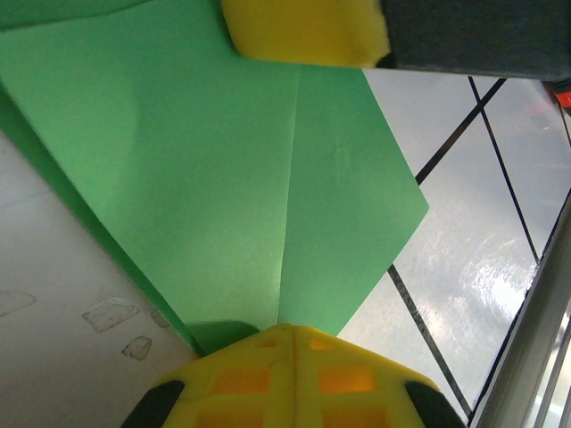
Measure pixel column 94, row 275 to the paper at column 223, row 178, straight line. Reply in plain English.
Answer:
Roughly 0.036 m.
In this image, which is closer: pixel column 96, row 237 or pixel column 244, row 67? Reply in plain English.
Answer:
The nearer one is pixel column 96, row 237.
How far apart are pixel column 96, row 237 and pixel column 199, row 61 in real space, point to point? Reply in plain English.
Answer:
About 0.047 m.
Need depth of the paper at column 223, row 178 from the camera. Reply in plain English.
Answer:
Approximately 0.087 m.
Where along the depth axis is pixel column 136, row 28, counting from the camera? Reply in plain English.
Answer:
0.075 m.
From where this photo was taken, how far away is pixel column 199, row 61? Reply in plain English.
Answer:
Somewhere near 0.084 m.
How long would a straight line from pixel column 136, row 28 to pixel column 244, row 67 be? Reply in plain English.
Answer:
Looks like 0.027 m.
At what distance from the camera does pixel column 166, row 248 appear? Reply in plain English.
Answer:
Looks like 0.079 m.
